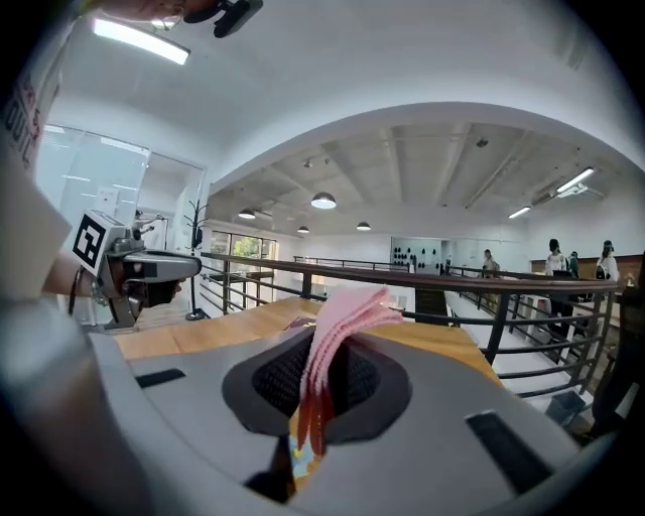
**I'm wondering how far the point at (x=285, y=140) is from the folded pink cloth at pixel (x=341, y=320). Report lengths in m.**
The folded pink cloth at pixel (x=341, y=320) and the point at (x=285, y=140) are 1.57 metres apart.

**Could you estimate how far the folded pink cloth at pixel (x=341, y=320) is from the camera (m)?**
The folded pink cloth at pixel (x=341, y=320) appears at a camera distance of 0.08 metres.

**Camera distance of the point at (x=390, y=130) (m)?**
The estimated depth of the point at (x=390, y=130) from the camera is 2.26 metres.

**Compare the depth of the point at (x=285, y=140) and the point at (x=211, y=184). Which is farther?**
In this photo, of the point at (x=285, y=140) and the point at (x=211, y=184), the more distant one is the point at (x=211, y=184).

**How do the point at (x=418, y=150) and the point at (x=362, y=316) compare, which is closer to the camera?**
From the camera's viewpoint, the closer of the point at (x=418, y=150) and the point at (x=362, y=316) is the point at (x=362, y=316).

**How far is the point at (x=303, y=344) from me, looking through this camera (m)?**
The point at (x=303, y=344) has a depth from the camera of 0.08 metres.

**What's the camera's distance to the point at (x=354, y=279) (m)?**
The distance between the lens and the point at (x=354, y=279) is 0.90 metres.

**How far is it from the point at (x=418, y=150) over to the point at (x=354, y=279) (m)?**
The point at (x=418, y=150) and the point at (x=354, y=279) are 3.45 metres apart.

